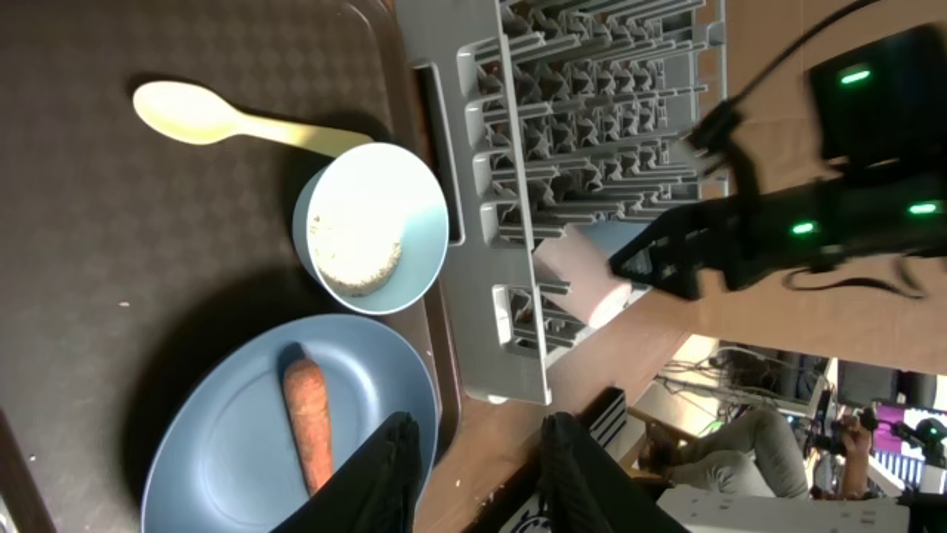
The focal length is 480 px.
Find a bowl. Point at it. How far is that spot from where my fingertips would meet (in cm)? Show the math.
Where the fingertips would meet: at (471, 438), depth ≈ 9.5 cm
Bowl: at (379, 185), depth ≈ 36.8 cm
Ahead = object depth - fingertip depth = 36.8 - 9.5 = 27.3 cm
Right of the fingertips ≈ -7.3 cm
Down from the fingertips ≈ -9.6 cm
Total distance = √(ahead² + right² + down²) = √(27.3² + (-7.3)² + (-9.6)²) = 29.8 cm
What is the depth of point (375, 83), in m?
0.375
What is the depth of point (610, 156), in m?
0.586
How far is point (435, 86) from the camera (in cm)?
38.1
